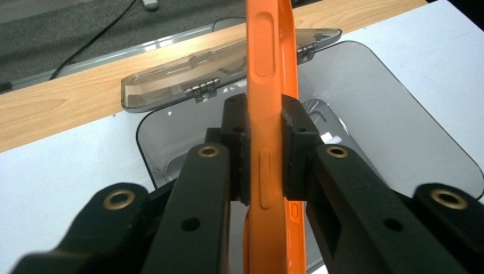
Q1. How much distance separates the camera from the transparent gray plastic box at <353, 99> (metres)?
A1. 0.285

